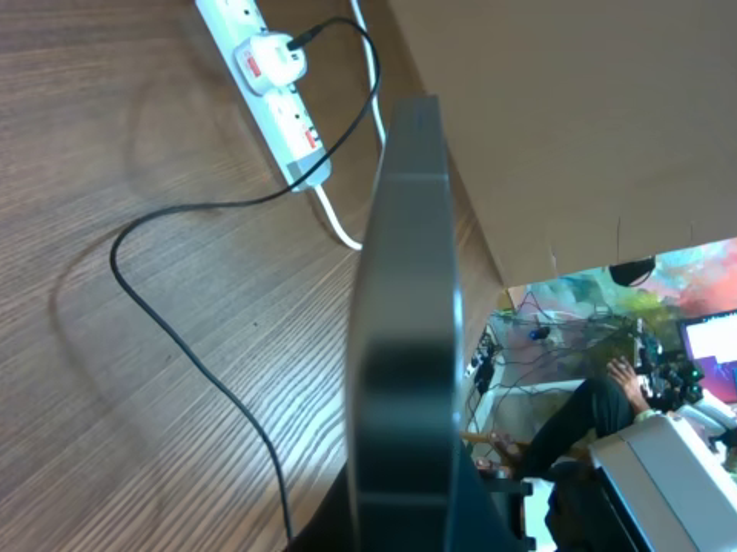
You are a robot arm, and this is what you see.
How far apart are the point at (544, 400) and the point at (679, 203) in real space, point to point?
About 1698 mm
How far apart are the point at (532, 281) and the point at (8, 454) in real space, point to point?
About 820 mm
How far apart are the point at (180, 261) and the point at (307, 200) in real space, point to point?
About 176 mm
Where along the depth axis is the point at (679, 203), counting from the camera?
About 743 mm
